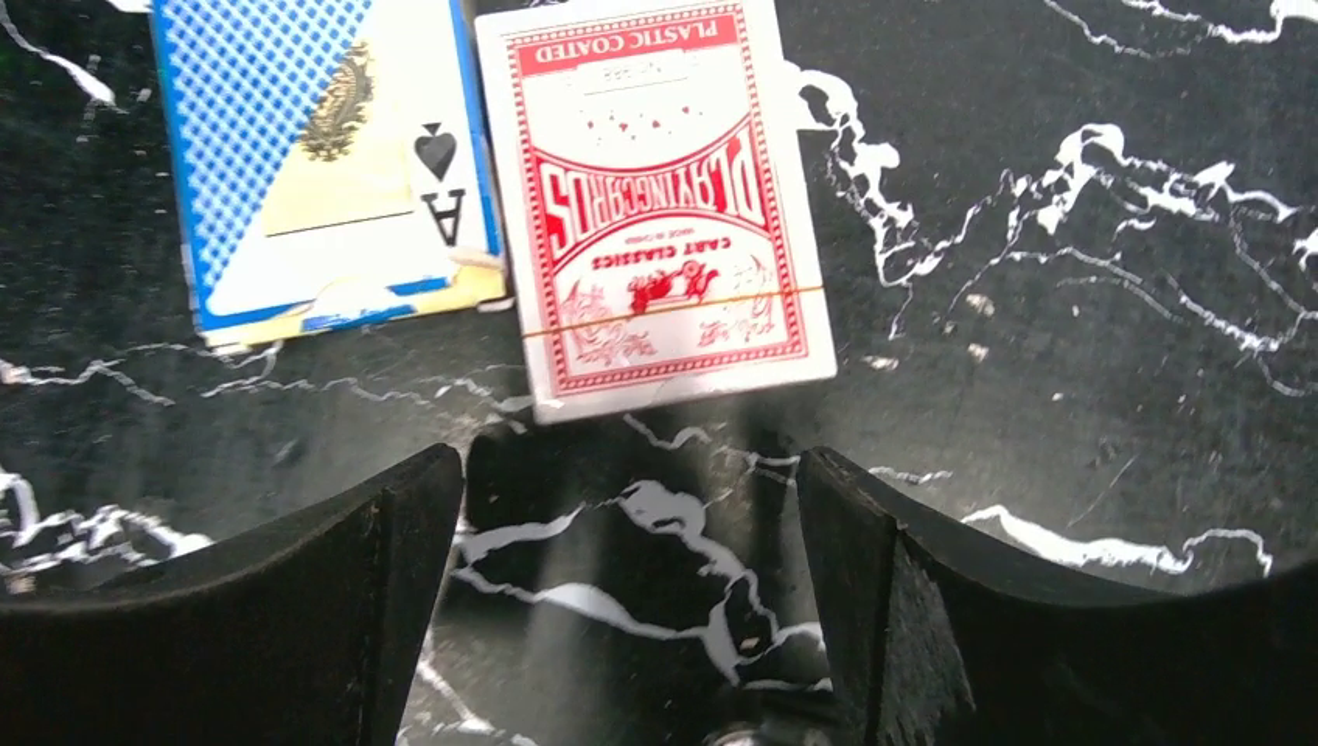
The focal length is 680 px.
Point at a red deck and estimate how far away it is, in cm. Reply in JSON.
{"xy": [661, 202], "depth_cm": 14.4}
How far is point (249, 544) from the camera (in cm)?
8.9
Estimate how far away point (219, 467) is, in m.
0.160
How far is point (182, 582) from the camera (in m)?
0.073
